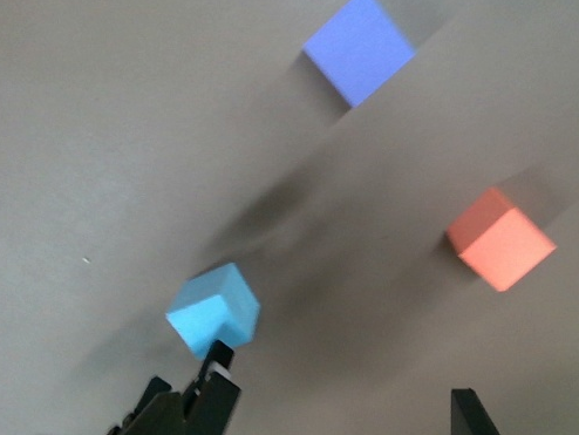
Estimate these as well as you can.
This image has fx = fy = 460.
[request] Does the blue block @ [215, 310] fit in 20 cm of space side to side? (Y/N)
[reply] Y
[request] Work out how far the blue block @ [215, 310] is from the camera's viewpoint. Give it in cm.
[reply] 40.0 cm
[request] whats closer to the camera the purple block @ [358, 46] or the orange block @ [502, 239]
[reply] the purple block
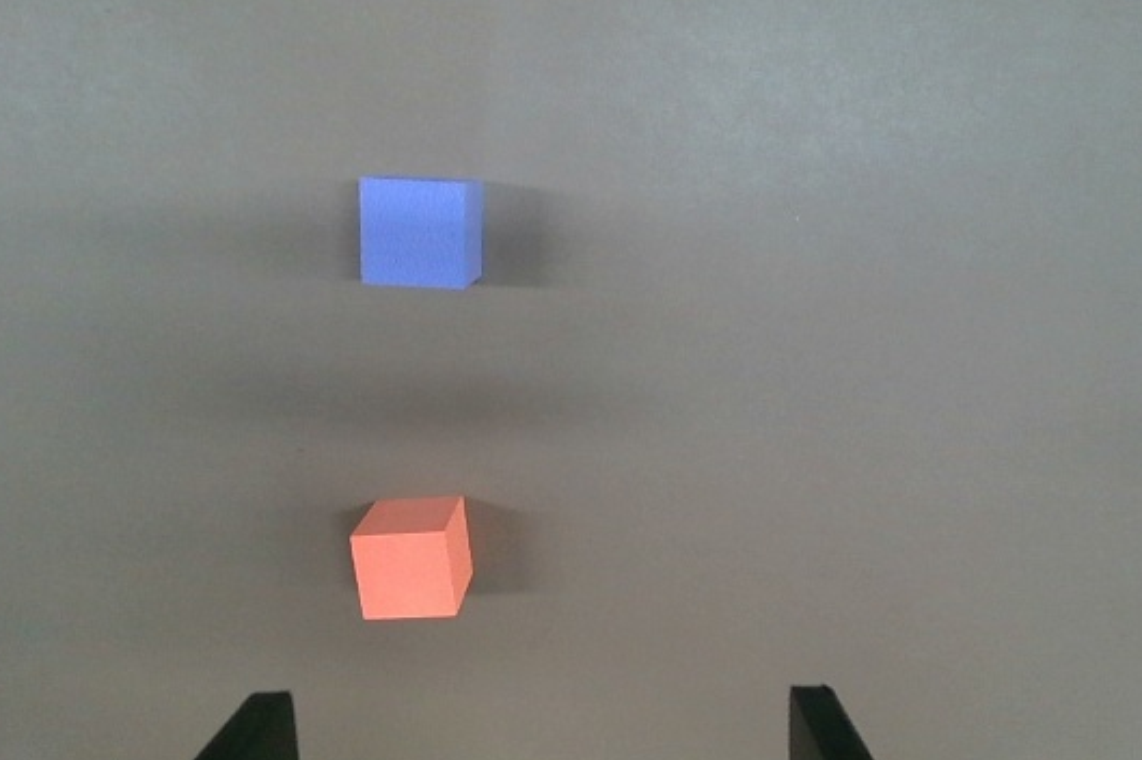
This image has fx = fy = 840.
[request] Does the orange block @ [413, 555] fit in 18 cm of space side to side? (Y/N)
[reply] Y
[request] Work out how far the purple block @ [419, 232] is from the camera's viewpoint. Give it in cm.
[reply] 46.9 cm
